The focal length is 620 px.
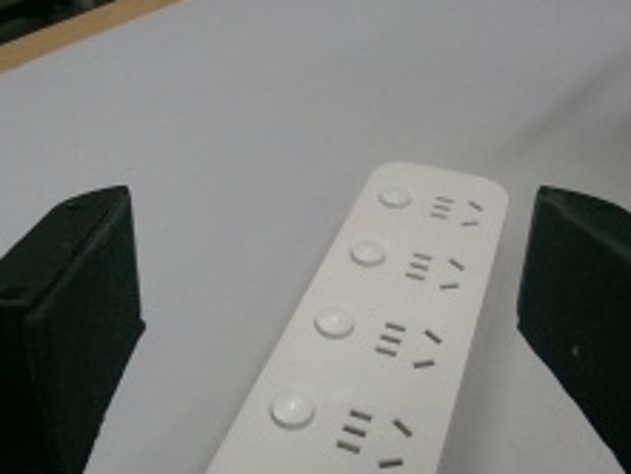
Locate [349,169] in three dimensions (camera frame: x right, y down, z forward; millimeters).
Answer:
(20, -40, 373)

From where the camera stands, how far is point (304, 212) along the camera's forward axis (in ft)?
1.12

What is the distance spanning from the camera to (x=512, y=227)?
331mm

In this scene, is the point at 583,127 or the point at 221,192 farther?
the point at 583,127

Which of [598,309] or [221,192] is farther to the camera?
[221,192]

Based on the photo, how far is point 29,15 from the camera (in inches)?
75.58

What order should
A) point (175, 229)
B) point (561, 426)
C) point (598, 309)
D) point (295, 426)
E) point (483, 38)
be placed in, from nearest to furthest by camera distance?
point (598, 309) < point (295, 426) < point (561, 426) < point (175, 229) < point (483, 38)

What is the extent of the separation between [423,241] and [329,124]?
0.16 m

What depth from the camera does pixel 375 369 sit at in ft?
0.73

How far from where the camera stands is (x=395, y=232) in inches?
11.05

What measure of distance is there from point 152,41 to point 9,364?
19.72 inches

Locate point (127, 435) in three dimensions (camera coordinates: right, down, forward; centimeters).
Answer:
(-7.4, 7.8, 23.7)

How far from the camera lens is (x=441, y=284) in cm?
25.6

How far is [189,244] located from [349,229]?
0.301ft

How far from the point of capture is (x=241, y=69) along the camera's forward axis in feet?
1.58

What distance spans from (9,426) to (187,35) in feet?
1.66

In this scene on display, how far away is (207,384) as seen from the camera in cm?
25.5

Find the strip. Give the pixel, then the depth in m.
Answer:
(364,355), 0.228 m
